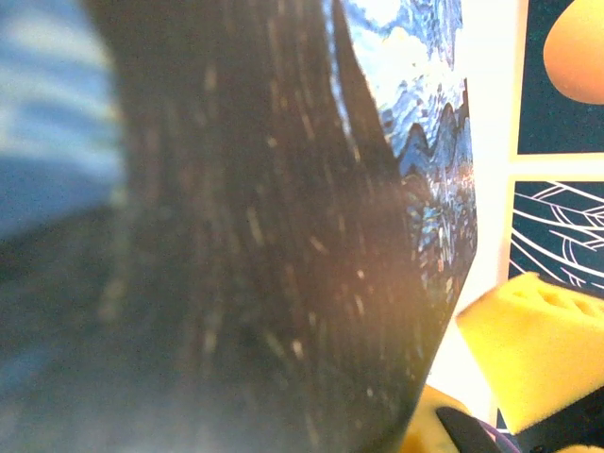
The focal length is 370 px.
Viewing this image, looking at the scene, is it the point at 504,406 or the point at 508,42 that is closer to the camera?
the point at 504,406

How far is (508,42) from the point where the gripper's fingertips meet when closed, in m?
0.670

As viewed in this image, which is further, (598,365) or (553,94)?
(553,94)

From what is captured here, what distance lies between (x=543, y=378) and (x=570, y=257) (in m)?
0.552

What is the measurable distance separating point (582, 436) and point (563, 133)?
0.565m

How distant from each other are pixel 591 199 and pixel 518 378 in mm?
562

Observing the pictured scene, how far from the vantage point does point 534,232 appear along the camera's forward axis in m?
0.584

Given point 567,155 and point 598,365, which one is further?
point 567,155

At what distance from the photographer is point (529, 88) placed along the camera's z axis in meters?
0.573

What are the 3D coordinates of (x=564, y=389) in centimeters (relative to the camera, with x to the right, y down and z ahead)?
(8.8, 5.3, 12.3)

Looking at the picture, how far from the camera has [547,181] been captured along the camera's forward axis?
0.571 metres

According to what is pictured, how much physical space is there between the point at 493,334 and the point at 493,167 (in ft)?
1.836

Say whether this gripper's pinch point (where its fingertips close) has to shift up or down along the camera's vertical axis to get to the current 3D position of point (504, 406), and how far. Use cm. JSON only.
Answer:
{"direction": "down", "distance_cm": 2.8}

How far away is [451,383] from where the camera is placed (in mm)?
633

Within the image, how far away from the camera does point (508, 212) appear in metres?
0.597

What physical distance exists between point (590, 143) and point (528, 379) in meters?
0.574

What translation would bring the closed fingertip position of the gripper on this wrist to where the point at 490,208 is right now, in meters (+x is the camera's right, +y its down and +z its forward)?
(0.311, -0.068, 0.515)

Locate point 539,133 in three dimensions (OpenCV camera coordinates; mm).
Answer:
(370, -147, 572)

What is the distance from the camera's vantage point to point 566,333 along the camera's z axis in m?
0.116

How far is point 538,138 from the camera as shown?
0.573 metres

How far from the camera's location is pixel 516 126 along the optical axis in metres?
0.585

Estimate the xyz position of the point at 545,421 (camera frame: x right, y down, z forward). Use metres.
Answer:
(0.086, 0.068, 0.129)

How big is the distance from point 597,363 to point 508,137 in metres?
0.563

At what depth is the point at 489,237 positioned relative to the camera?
613mm
